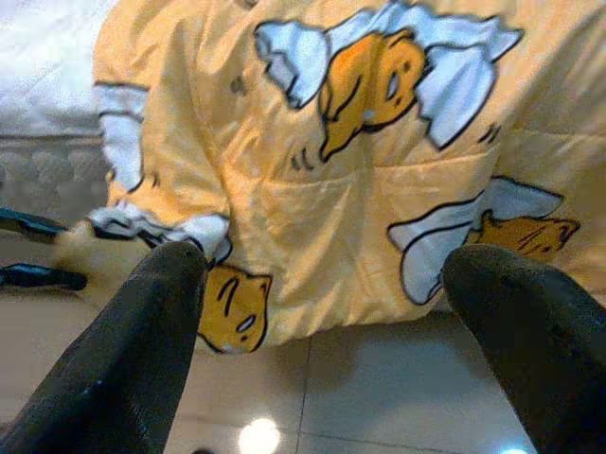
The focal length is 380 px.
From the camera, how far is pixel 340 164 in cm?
46.9

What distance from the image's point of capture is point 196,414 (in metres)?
0.795

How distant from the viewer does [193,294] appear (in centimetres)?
8.9

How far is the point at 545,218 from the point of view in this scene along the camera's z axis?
50.1 centimetres

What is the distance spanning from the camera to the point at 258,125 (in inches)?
18.77

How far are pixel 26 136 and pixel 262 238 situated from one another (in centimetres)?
40.6

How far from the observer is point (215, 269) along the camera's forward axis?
0.495m

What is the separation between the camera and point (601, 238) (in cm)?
50.7

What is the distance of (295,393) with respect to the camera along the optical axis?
0.793 metres

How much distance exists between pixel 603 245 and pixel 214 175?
0.521 meters

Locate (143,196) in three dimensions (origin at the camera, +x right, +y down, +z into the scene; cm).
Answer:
(-20.6, -3.9, 50.8)

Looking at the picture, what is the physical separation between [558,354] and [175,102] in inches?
19.95

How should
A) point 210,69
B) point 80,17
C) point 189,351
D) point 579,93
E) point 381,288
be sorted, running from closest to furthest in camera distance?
point 189,351 → point 579,93 → point 210,69 → point 381,288 → point 80,17

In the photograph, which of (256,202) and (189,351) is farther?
(256,202)

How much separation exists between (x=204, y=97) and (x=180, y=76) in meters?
0.040

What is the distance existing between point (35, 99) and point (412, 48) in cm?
52.6

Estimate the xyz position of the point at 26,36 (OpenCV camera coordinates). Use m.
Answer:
(-0.435, -0.302, 0.616)

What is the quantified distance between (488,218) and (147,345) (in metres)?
0.519

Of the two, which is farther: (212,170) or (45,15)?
(45,15)

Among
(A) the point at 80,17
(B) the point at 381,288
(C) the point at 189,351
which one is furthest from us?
(A) the point at 80,17

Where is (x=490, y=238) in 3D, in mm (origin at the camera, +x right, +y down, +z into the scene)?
(260, 18, 529)

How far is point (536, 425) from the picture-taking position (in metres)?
0.075
